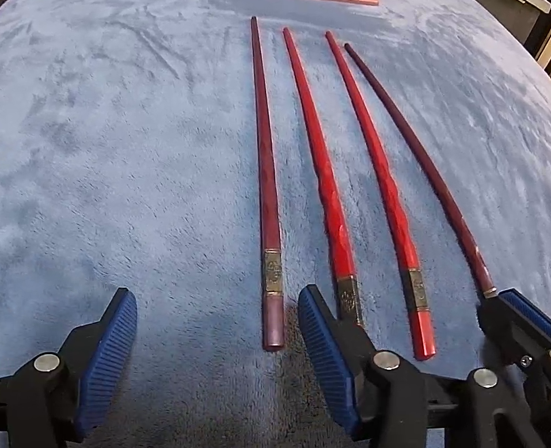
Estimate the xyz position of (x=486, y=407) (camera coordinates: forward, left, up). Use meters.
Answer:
(0.064, -0.051, -0.043)

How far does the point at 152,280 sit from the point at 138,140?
7.5 cm

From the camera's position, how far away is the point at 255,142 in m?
0.177

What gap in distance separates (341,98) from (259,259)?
0.122 meters

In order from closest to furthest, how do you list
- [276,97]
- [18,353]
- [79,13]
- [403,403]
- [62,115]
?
[403,403], [18,353], [62,115], [276,97], [79,13]

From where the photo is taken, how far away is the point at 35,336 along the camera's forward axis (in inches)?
4.19

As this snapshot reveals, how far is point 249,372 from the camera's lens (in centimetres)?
11.9

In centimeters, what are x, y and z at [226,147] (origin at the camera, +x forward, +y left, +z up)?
(17.1, 2.4, 3.8)

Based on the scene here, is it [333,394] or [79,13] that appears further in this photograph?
[79,13]

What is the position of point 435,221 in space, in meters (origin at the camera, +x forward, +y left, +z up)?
(0.172, -0.084, 0.000)

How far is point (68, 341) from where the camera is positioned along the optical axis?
8.0 centimetres

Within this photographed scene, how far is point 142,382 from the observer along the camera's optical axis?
109 mm

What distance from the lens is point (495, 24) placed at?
415mm

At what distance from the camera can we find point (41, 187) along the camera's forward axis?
0.452 feet

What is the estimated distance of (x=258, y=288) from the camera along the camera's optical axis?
0.137 meters

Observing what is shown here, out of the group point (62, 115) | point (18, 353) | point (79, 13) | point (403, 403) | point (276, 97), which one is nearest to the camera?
point (403, 403)

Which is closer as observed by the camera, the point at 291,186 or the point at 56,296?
the point at 56,296

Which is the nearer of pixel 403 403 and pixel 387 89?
pixel 403 403

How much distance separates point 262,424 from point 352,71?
21.9cm

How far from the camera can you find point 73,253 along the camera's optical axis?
0.127 metres

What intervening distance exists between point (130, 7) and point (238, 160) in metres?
0.191

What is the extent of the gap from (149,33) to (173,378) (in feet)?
0.738

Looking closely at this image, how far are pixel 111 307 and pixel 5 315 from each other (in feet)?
0.179
